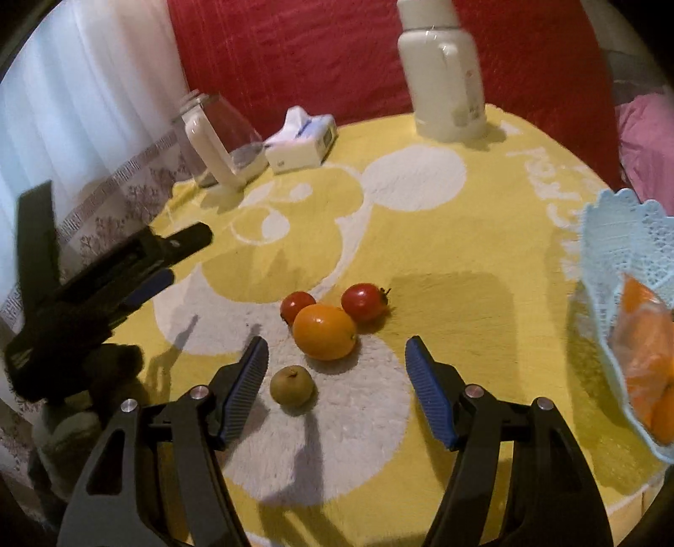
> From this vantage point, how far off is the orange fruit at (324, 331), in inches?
6.2 inches
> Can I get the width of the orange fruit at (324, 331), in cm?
4.2 centimeters
